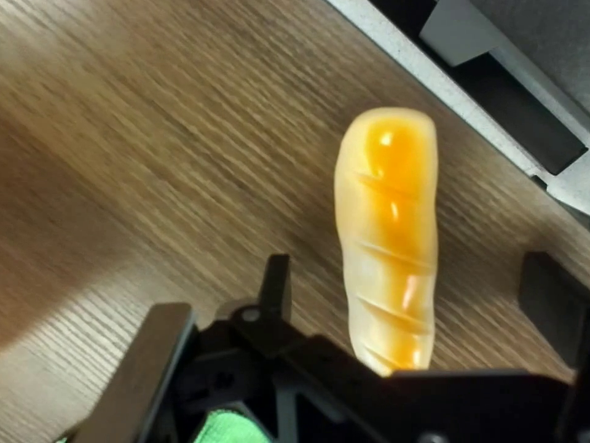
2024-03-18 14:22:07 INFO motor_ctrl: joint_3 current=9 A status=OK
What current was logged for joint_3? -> The logged current for joint_3 was 9 A.
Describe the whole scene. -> A cream and orange-yellow piece that looks like a toy bread loaf rests on a brown wood-grain surface. Dark gripper parts reach in from the bottom and right edges, with a bit of bright green at the bottom. Part of a grey object with dark openings is in the top right corner.
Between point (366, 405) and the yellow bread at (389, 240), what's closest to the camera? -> point (366, 405)
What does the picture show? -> A glossy toy-like bread loaf lies on a wood-grain surface, with black gripper parts at the bottom of the view.
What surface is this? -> It is a brown surface with a wood-grain pattern.
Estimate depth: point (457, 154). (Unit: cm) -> 14.8
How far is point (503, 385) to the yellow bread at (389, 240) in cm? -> 5.9
